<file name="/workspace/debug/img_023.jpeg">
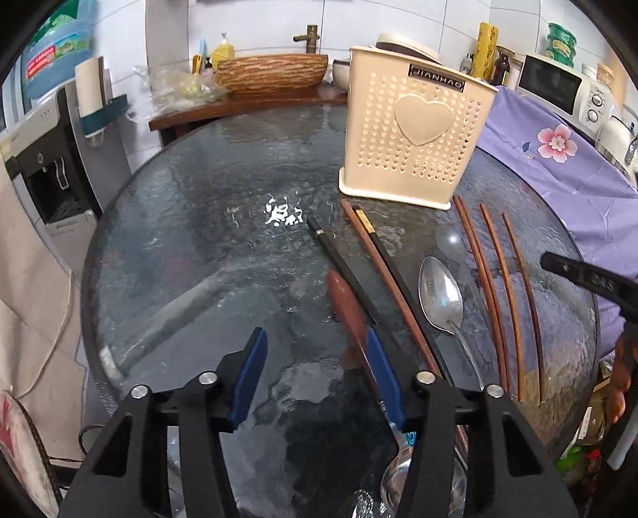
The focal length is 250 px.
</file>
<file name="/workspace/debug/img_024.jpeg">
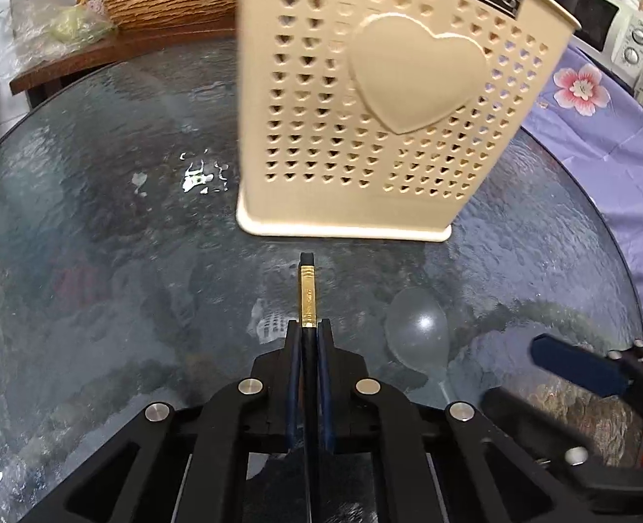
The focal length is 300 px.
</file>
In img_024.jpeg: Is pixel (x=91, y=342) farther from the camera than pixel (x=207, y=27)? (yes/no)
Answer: No.
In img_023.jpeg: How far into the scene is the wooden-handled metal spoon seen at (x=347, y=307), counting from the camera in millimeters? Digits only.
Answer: 151
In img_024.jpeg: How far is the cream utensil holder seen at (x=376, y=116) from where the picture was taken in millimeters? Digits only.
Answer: 107
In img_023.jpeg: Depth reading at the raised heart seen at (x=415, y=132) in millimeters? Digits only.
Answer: 186
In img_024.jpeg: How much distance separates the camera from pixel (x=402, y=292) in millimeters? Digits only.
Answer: 156
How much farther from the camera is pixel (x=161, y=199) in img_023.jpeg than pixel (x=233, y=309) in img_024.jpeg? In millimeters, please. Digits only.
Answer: 108
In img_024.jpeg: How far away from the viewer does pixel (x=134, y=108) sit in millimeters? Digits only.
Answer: 227
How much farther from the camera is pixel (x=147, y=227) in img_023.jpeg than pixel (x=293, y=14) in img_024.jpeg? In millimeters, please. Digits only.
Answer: 138
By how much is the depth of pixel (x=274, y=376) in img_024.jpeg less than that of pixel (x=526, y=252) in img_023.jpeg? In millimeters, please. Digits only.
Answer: 136
